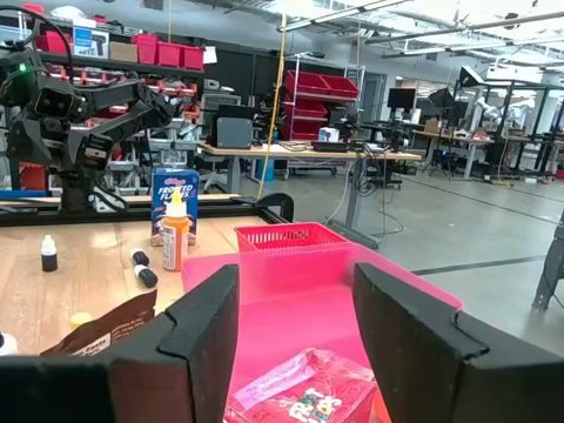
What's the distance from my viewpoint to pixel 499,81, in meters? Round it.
Roughly 5.84 meters.
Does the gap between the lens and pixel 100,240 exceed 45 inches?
no
